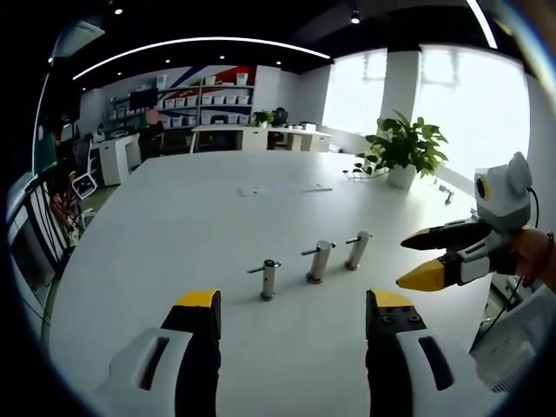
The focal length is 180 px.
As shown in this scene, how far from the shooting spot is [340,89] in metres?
3.42

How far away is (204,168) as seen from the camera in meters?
0.65

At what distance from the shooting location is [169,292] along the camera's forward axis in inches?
7.72

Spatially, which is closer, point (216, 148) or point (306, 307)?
point (306, 307)

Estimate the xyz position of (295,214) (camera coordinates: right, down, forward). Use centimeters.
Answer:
(1.5, 0.6, 42.7)

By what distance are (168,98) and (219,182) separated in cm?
547.1

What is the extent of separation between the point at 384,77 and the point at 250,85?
12.370 feet

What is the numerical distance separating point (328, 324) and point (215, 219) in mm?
295

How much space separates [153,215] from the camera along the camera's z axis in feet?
1.12

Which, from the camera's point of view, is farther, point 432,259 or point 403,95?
point 403,95

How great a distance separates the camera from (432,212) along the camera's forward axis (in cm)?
57.1

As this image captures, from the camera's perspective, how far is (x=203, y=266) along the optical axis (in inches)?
9.91

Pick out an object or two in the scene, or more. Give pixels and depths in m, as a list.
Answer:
- pins [320, 261]: 0.236 m

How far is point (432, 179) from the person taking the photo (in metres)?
1.18

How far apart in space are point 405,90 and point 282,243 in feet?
9.83

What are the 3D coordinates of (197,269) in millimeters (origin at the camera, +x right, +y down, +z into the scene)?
(-138, 88, 244)

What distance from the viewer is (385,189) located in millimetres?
699

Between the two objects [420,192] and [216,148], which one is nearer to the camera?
[420,192]
